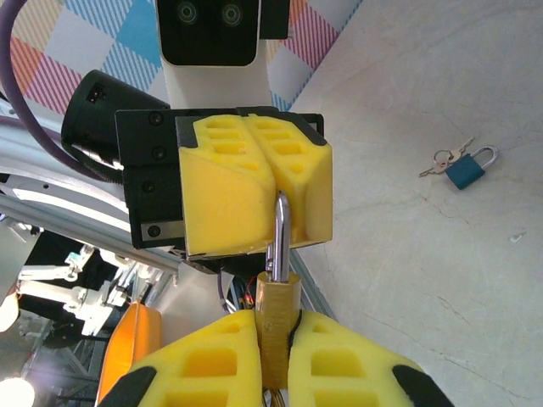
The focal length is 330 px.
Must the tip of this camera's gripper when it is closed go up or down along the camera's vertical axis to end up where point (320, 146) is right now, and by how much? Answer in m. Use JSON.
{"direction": "up", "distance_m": 0.054}

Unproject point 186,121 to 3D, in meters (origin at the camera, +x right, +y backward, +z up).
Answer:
(-0.030, -0.123, 0.031)

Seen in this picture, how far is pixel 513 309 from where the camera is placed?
0.735ft

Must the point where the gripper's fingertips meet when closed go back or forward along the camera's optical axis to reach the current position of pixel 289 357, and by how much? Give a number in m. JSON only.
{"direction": "back", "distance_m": 0.026}

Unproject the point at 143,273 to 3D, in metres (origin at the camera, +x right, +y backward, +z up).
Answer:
(-0.380, -1.020, -0.211)

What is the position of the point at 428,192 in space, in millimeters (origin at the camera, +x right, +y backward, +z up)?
(155, -321, 11)

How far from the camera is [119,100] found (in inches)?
8.22

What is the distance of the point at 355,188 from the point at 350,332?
1.141 feet

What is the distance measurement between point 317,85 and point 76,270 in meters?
1.040

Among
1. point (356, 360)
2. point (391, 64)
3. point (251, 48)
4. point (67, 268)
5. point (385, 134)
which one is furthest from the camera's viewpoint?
point (67, 268)

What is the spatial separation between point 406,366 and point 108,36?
2.263ft

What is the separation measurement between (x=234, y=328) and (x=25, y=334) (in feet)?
12.949

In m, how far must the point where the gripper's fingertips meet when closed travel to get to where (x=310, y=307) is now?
0.307

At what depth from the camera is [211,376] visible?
70mm

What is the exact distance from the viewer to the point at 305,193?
0.088m

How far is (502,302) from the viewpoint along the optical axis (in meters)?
0.231

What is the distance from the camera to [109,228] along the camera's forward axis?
696mm

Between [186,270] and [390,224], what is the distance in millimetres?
538

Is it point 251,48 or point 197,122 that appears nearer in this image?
point 197,122

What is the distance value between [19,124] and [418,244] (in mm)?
378

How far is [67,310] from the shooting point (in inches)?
48.50

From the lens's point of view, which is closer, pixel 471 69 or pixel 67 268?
pixel 471 69

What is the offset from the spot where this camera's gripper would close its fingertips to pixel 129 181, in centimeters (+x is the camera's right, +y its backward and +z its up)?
(-6.3, -5.4, 4.5)

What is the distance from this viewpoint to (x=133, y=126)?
5.53 inches

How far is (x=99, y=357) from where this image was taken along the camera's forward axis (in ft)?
10.460

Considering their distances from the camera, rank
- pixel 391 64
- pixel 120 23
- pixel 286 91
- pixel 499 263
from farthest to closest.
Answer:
1. pixel 286 91
2. pixel 120 23
3. pixel 391 64
4. pixel 499 263

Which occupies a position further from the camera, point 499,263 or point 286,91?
point 286,91
